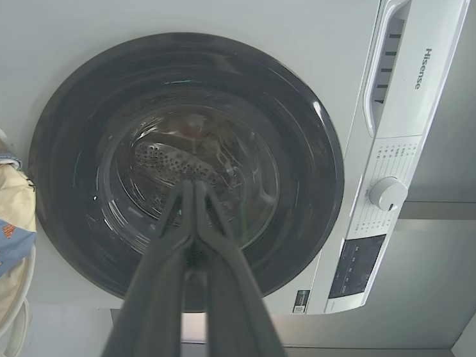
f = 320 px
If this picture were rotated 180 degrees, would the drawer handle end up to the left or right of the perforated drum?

Left

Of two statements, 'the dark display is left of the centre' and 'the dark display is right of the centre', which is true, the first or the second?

The second

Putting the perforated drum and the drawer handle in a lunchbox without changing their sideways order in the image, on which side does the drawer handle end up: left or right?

Right

